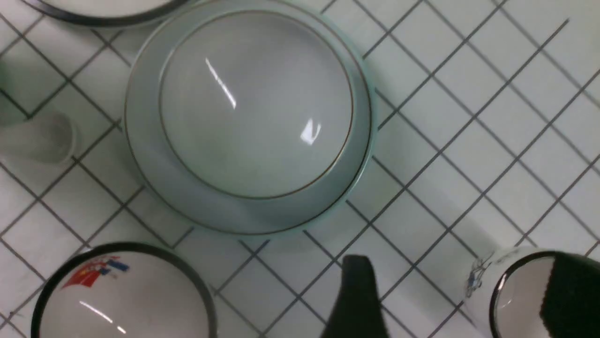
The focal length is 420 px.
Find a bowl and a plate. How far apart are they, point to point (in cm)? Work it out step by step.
Bowl: at (255, 103), depth ≈ 31.5 cm
Plate: at (197, 207), depth ≈ 30.6 cm
Gap across the image ≈ 8.7 cm
Depth gap = 31.5 - 30.6 = 0.9 cm
Straight-line distance = √(gap across the image² + depth gap²) = √(8.7² + 0.9²) = 8.7 cm
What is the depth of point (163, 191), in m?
0.30
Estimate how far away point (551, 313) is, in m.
0.11
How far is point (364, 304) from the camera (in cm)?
9.0
